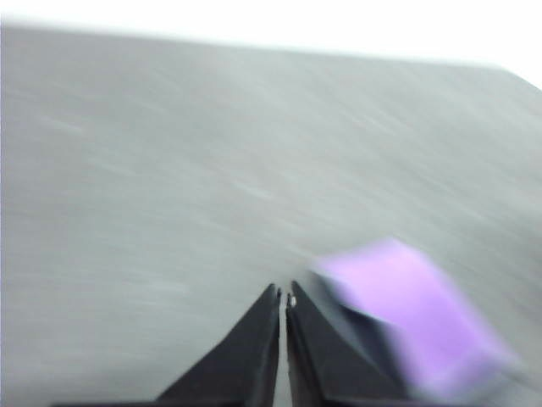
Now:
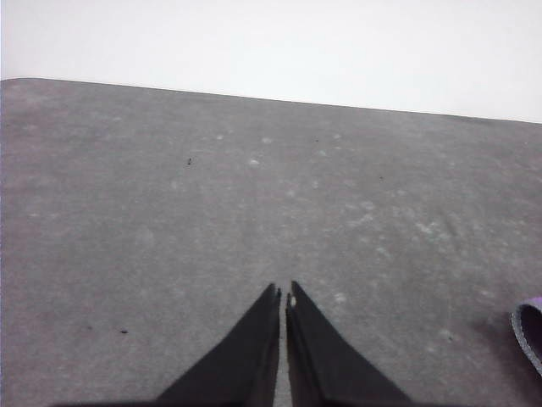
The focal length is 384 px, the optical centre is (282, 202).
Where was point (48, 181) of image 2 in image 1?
out of view
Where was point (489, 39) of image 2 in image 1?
out of view
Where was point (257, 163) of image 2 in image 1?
[81, 128]
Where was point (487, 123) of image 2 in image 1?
[331, 62]
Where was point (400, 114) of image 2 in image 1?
[248, 54]
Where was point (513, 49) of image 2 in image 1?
out of view
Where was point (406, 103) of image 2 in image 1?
[254, 41]
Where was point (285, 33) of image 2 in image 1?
out of view
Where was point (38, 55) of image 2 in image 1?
out of view
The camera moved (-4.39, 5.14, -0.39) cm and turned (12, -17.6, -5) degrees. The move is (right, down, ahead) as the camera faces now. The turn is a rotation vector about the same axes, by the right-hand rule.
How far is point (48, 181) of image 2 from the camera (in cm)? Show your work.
Match in image 1: out of view, so can't triangulate
Depth ~ 39.2 cm
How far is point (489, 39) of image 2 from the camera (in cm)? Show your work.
Match in image 1: out of view, so can't triangulate
Depth ~ 66.2 cm
